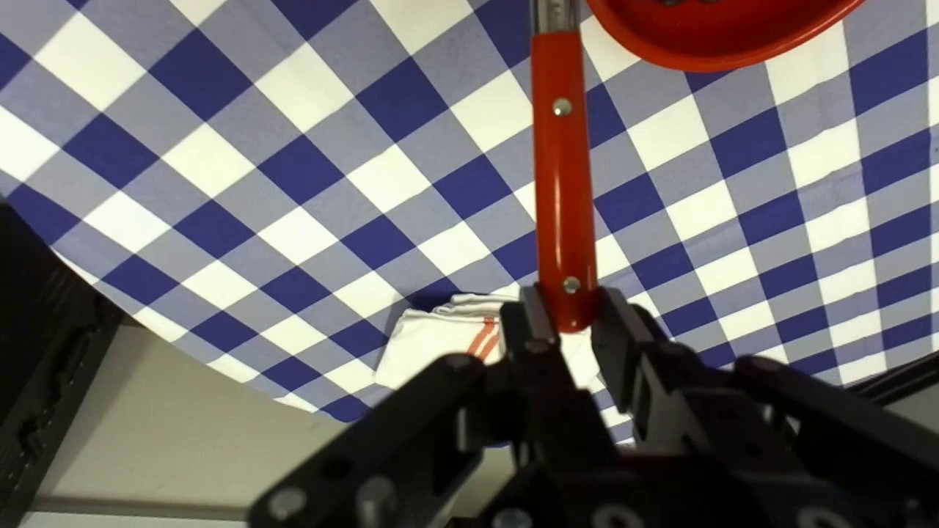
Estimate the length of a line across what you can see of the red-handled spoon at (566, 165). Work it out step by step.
Real size ~ 1.6 cm
Edge pixels: (533, 167), (589, 164)
Size in the image = sqrt((589 - 533)**2 + (167 - 164)**2) = 56 px
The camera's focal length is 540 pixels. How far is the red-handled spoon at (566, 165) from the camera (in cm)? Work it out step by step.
Depth = focal length * real size / size in the image = 540 * 1.6 / 56 = 15.4 cm
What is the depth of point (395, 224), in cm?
39.7
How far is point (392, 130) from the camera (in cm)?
34.5
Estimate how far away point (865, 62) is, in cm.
33.2
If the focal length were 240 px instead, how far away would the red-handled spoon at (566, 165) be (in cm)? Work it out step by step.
Depth = focal length * real size / size in the image = 240 * 1.6 / 56 = 6.9 cm
